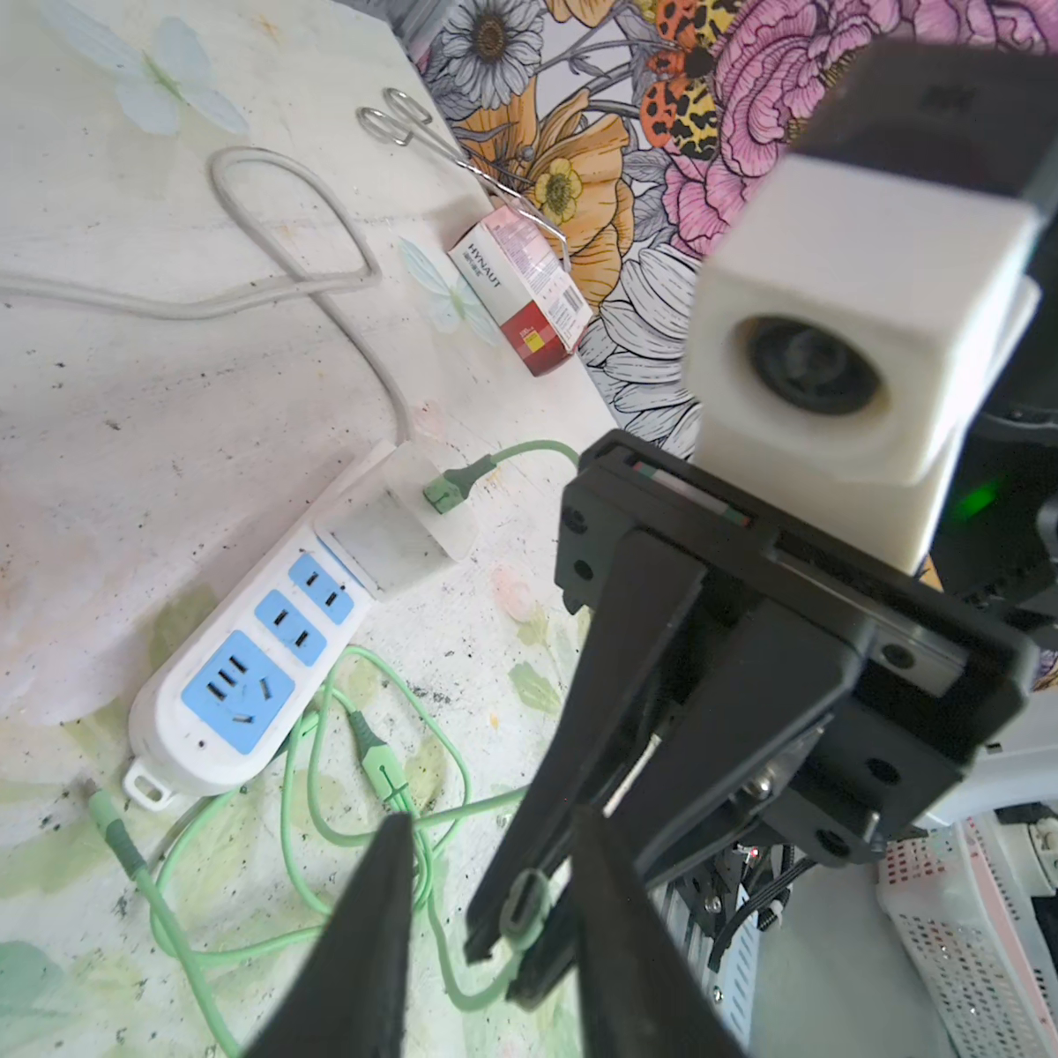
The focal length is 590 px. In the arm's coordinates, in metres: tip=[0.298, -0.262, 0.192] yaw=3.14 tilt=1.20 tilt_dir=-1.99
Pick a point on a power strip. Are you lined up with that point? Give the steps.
Power strip: at (215, 711)
Spot straight below the gripper: (117, 880)
Error right in the image ≈ 0.010 m
Error up in the image ≈ 0.052 m
Image right, in the arm's axes = (cos(yaw), sin(yaw)) = (cos(3.14), sin(3.14)) = (-1.000, 0.002)
Image up, in the arm's axes = (-sin(yaw), cos(yaw)) = (-0.002, -1.000)
Move = error right × image right + error up × image up = 0.010 × (-1.000, 0.002) + 0.052 × (-0.002, -1.000) = (-0.010, -0.052) m
New position = tip + move = (0.298, -0.262) + (-0.010, -0.052) = (0.288, -0.314) m
Length of the move = √((-0.010)² + (-0.052)²) = 0.053 m
Lined up (within 0.02 m)? 0.053 ≥ 0.02, so no
